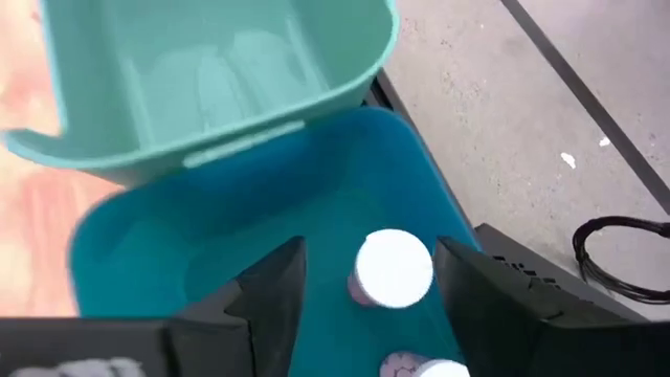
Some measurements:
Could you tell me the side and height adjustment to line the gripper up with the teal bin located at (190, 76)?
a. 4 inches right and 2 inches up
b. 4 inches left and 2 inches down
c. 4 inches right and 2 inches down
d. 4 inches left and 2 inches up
d
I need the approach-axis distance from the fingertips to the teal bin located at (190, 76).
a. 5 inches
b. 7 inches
a
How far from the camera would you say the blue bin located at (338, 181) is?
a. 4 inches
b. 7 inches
b
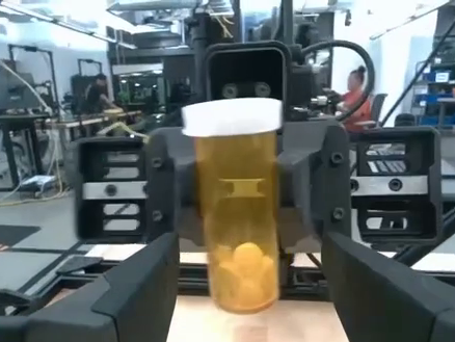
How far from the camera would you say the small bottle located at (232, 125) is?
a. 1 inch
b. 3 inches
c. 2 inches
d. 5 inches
b
